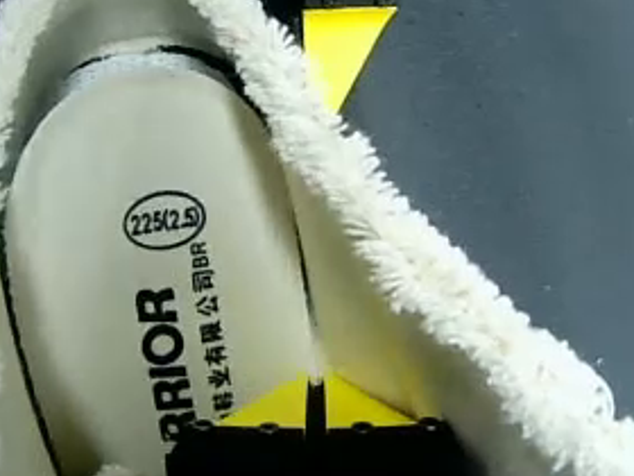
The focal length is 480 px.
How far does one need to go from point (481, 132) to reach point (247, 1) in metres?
0.087

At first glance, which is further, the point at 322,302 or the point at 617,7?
the point at 617,7

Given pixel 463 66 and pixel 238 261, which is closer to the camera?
pixel 238 261

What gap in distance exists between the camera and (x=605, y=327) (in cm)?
14.9

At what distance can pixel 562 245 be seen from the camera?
0.145 m

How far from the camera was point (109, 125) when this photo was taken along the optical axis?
3.34 inches

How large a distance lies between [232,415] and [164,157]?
5.0cm

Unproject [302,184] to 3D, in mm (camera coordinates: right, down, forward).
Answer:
(-3, -9, 81)

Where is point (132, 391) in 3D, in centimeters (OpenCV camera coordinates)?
(-3.6, 3.0, 8.6)

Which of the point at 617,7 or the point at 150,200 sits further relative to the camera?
the point at 617,7

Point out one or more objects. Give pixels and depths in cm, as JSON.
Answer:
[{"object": "insole", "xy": [136, 289], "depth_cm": 8.7}]

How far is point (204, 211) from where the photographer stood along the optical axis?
0.297 feet

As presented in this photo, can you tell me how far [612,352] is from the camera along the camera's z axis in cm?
15.0

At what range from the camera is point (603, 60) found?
0.502 feet

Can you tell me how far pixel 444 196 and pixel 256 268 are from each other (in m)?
0.067

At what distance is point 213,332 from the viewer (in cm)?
9.2

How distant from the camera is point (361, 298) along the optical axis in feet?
0.269

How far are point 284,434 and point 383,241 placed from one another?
1.39 inches
